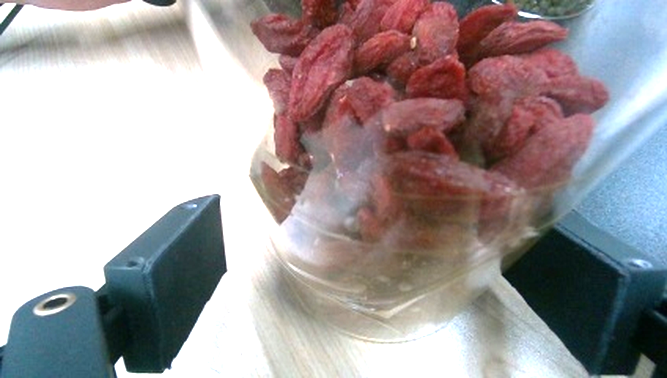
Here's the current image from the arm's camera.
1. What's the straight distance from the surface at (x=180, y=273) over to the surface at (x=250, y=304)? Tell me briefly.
Around 4.3cm, point to point.
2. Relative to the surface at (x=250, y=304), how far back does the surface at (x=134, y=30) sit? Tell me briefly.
The surface at (x=134, y=30) is farther by 9.5cm.
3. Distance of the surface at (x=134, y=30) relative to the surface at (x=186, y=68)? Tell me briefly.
Roughly 5.7cm.
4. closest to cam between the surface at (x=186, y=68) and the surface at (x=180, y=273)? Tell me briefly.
The nearer one is the surface at (x=180, y=273).
